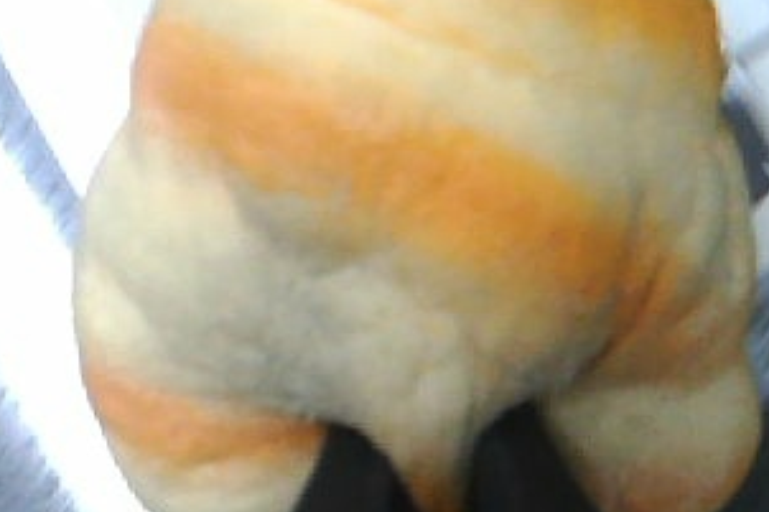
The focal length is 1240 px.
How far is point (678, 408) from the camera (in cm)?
13.0
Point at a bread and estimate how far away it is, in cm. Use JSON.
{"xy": [418, 184], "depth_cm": 11.0}
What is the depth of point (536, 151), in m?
0.113
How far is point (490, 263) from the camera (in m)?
0.111
